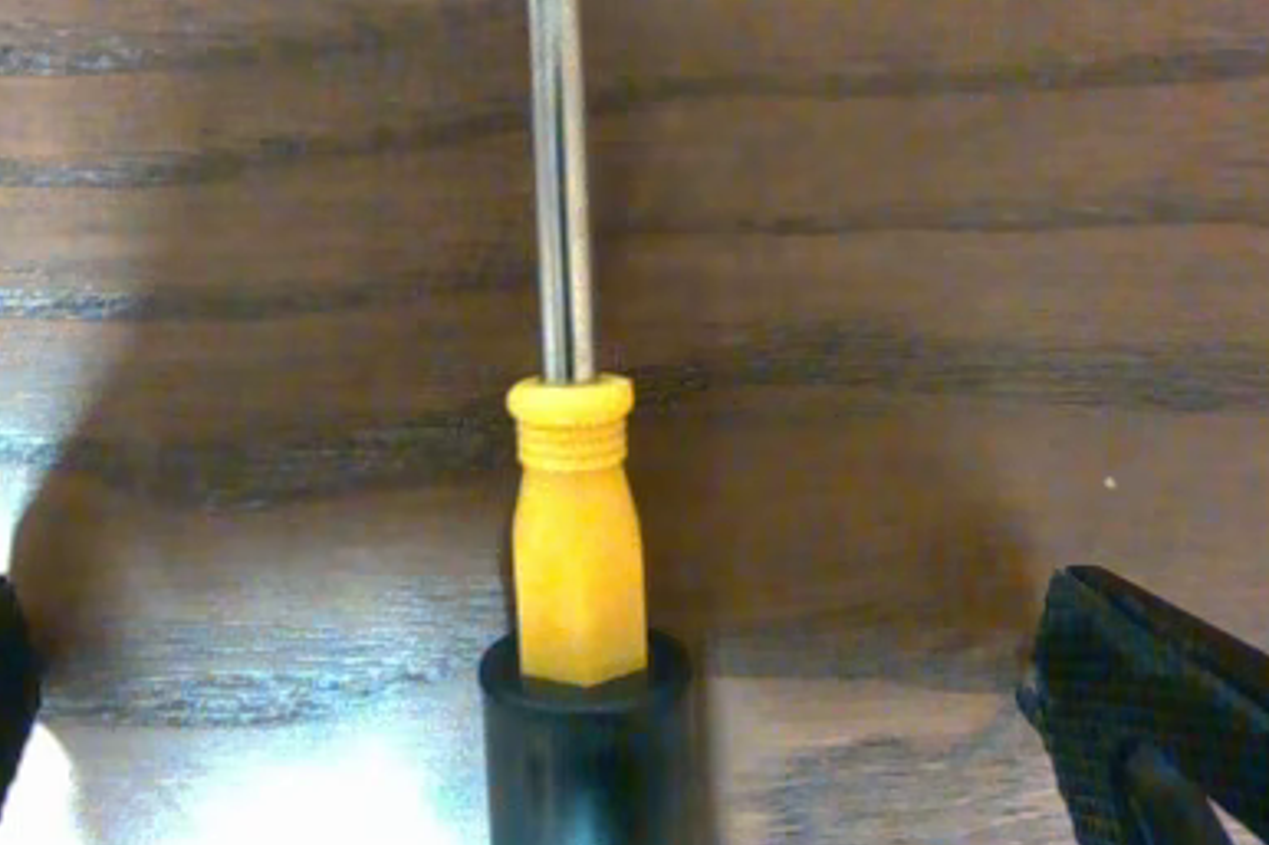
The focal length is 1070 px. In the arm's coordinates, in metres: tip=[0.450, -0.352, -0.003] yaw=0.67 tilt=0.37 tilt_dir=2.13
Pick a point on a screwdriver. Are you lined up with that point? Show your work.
Screwdriver: pixel (583, 678)
Spot straight below the gripper: (510, 659)
Error right in the picture ≈ 0.005 m
Error up in the picture ≈ 0.002 m
Picture right, in the arm's axes = (cos(yaw), sin(yaw)) = (cos(0.67), sin(0.67)) = (0.784, 0.621)
Picture up, in the arm's axes = (-sin(yaw), cos(yaw)) = (-0.621, 0.784)
Move = error right × picture right + error up × picture up = 0.005 × (0.784, 0.621) + 0.002 × (-0.621, 0.784) = (0.003, 0.005) m
Goal = tip + move = (0.450, -0.352) + (0.003, 0.005) = (0.453, -0.347) m
Distance to move = √(0.003² + 0.005²) = 0.006 m
Lined up (within 0.02 m)? 0.006 < 0.02, so yes
